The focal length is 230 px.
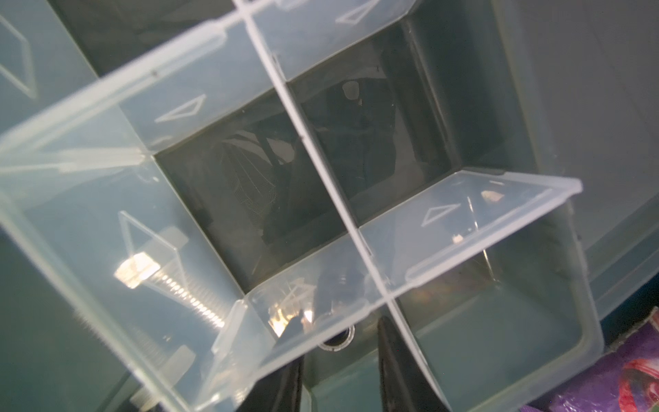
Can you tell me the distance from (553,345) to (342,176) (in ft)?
0.373

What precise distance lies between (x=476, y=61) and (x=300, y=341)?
0.107 metres

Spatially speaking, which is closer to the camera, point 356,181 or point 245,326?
point 245,326

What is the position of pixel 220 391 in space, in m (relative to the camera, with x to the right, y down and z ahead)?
(-0.033, 0.050, 0.064)

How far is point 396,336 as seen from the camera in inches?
3.13

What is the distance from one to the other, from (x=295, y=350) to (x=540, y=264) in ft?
0.354

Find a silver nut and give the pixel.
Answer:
(335,344)

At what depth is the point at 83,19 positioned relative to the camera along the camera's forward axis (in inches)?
3.48

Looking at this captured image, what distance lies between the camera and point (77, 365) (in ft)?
0.303

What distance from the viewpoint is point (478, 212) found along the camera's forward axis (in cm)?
7.8

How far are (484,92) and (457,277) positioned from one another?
9.0 centimetres

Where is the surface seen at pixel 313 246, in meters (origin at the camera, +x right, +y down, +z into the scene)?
(-0.012, 0.022, 0.117)

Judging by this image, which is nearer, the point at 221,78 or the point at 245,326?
the point at 221,78

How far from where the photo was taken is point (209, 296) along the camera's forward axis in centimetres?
9.0

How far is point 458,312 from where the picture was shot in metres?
0.129

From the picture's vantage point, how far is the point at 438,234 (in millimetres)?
78

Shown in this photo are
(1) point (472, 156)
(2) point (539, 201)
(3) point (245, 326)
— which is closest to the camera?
(2) point (539, 201)

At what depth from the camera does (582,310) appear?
0.093 metres
